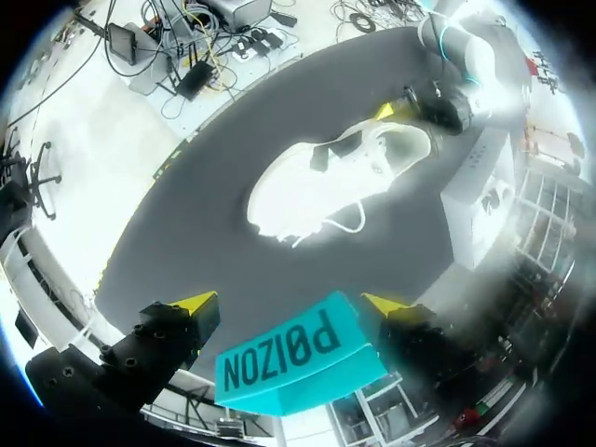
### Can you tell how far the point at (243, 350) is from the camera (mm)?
416

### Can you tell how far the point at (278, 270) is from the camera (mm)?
368

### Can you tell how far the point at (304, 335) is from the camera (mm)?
365

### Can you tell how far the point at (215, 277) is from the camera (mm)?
350

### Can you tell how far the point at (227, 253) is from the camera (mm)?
336

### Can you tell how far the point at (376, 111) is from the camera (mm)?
287

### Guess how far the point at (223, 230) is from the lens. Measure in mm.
319

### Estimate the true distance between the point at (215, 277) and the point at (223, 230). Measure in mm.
103

